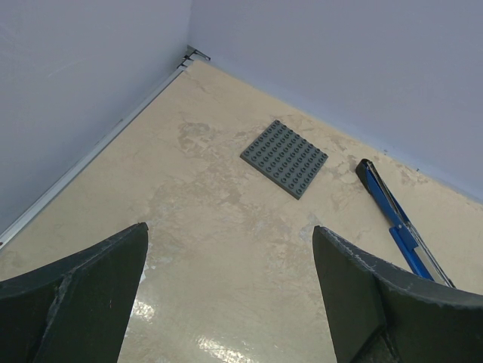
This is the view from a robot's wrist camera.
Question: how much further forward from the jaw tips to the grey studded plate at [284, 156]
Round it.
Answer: Close to 12 inches.

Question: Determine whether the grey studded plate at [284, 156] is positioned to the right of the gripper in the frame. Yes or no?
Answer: Yes

